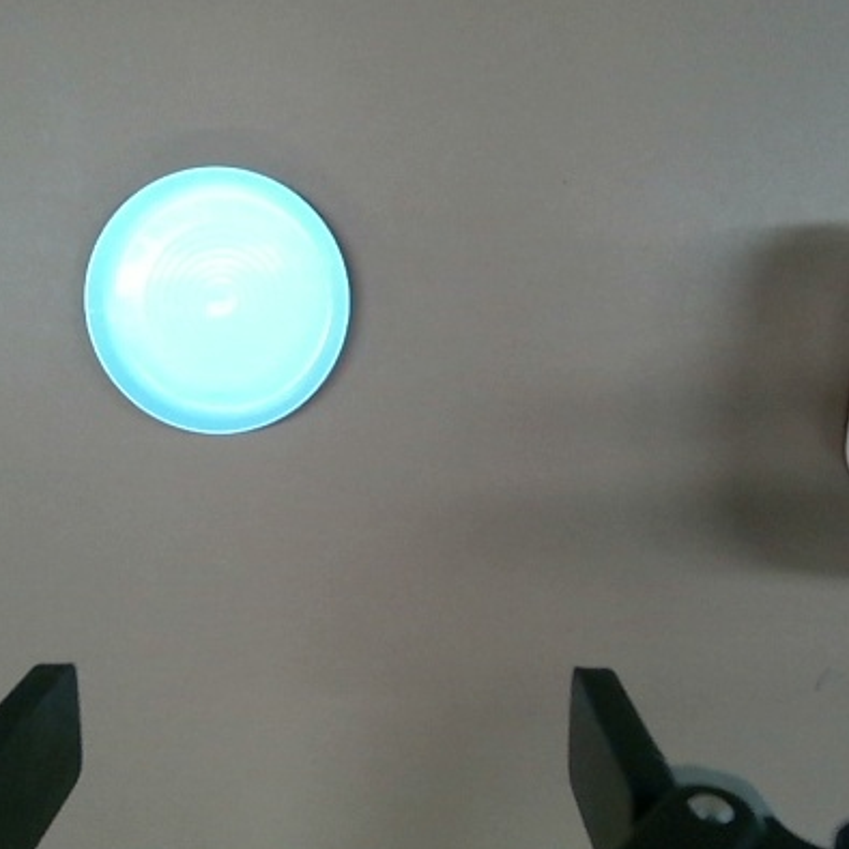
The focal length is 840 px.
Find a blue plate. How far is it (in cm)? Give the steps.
Location: (220, 289)
Edges: (84, 300), (349, 300)
Apparent size = 349 - 84 = 265 px
Real size ~ 18.7 cm
Depth = focal length * real size / apparent size = 840 * 18.7 / 265 = 59.3 cm
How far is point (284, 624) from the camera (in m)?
0.624
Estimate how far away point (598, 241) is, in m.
0.596
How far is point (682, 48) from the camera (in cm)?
58.3
